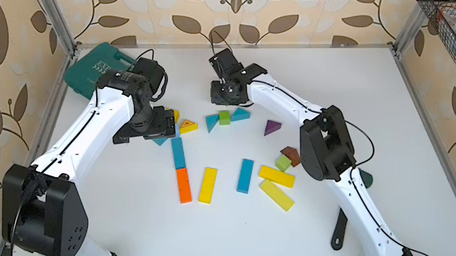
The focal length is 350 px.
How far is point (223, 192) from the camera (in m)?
0.90
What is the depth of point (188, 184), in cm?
90.0
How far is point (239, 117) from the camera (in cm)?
103.3
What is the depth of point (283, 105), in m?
0.71
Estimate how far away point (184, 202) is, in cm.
88.3
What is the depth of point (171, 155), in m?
0.96
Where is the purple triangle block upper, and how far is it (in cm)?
(270, 127), 99.4 cm
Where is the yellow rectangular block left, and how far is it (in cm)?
(208, 185), 90.4 cm
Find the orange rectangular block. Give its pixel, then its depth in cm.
(184, 187), 90.1 cm
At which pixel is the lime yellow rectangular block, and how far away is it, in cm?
(266, 185), 90.1 cm
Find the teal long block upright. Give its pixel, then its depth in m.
(247, 170), 0.932 m
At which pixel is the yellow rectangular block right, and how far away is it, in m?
(266, 173), 0.930 m
